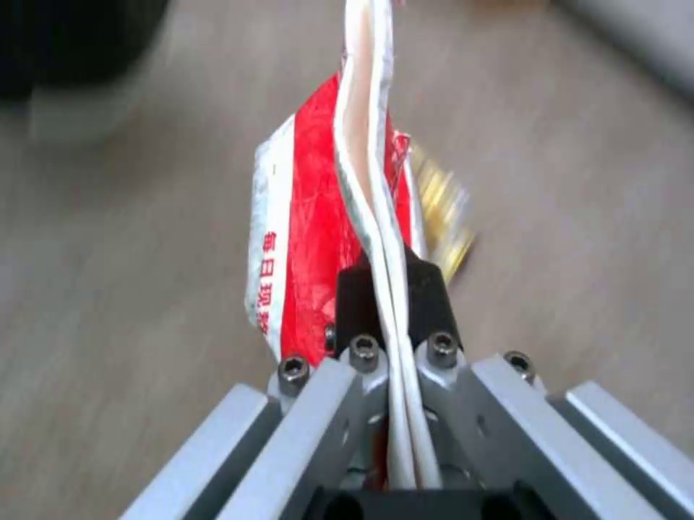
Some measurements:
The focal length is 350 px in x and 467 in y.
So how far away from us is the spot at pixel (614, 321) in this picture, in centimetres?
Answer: 44.3 cm
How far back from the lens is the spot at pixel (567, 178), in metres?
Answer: 0.582 m
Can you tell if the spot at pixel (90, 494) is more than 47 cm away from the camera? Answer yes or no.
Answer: no
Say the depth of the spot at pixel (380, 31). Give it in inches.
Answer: 5.5 in
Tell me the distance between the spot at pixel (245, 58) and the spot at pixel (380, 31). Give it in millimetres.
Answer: 463 mm
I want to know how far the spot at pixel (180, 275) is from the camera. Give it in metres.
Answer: 0.339 m
